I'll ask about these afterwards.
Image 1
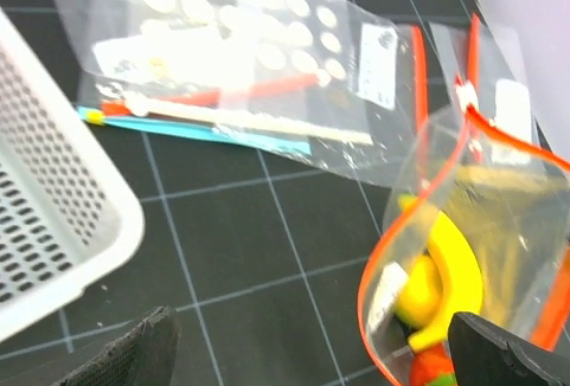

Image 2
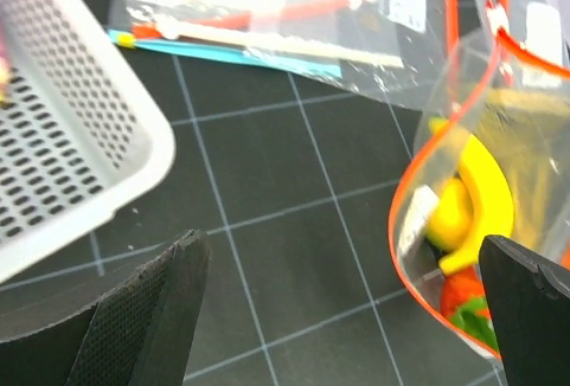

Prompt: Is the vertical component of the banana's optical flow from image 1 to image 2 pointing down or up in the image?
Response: Up

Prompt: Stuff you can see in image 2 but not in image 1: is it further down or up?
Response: Down

